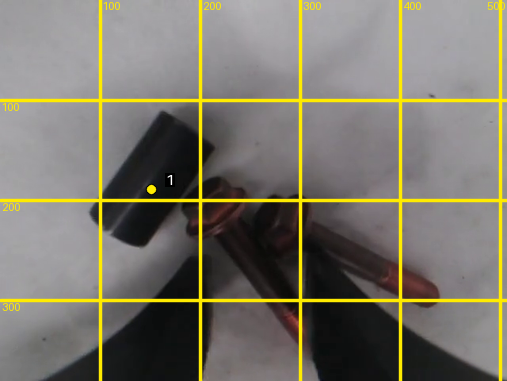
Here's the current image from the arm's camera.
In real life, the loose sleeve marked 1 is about three centimetres long.
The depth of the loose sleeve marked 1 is ten centimetres.
